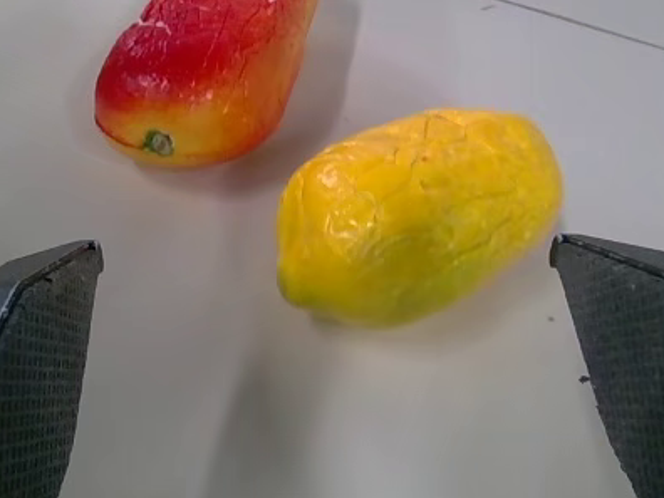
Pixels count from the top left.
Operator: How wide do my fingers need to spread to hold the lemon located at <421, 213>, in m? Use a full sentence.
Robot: The estimated width of the lemon located at <421, 213> is 0.047 meters.
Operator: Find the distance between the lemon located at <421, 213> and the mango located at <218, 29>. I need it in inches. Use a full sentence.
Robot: The Euclidean distance from the lemon located at <421, 213> to the mango located at <218, 29> measures 3.1 inches.
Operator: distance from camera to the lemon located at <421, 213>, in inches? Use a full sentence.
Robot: The lemon located at <421, 213> lies at roughly 5.8 inches from the camera.
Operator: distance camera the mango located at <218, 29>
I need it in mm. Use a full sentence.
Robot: Looking through the camera, the mango located at <218, 29> is about 182 millimeters away.
